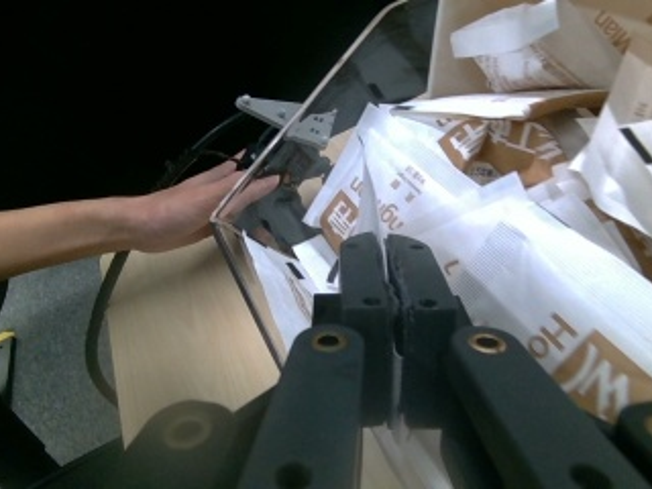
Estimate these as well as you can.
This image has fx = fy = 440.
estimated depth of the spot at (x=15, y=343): 1520mm.
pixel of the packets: (x=545, y=276)
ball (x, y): Ball not found.
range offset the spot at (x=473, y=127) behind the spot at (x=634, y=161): 36mm.
